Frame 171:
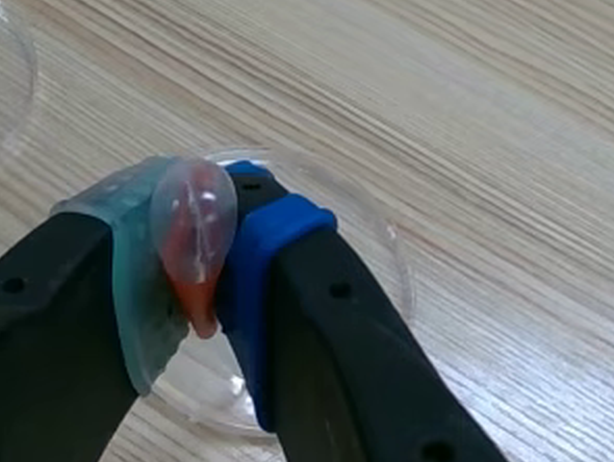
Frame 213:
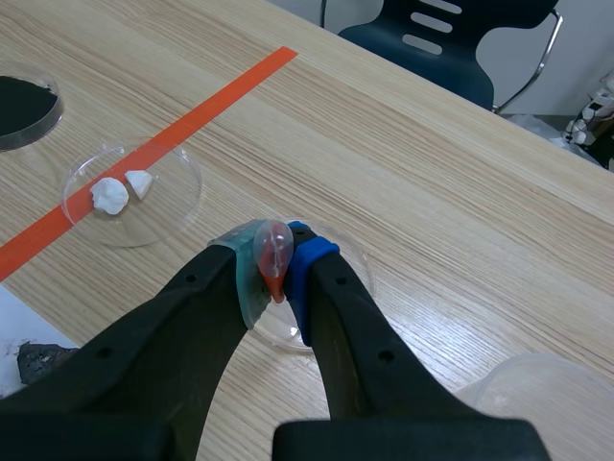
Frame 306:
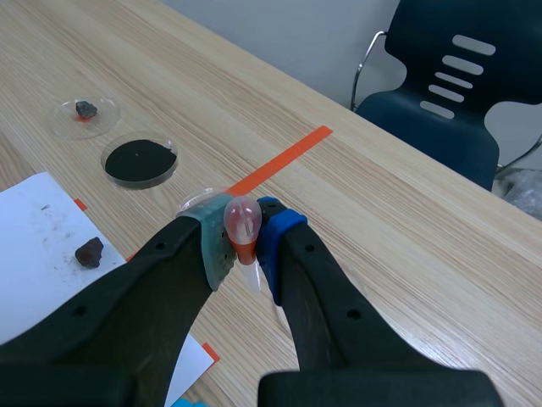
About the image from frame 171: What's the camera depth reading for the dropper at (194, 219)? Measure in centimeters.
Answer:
10.7cm
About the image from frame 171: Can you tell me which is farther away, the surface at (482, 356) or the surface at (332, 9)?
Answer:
the surface at (332, 9)
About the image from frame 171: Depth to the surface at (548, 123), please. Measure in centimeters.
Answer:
30.9cm
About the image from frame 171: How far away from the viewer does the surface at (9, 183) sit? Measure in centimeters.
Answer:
25.2cm
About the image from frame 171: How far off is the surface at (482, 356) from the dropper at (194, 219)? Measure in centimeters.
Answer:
17.0cm
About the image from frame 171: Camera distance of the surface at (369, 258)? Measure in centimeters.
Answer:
26.5cm
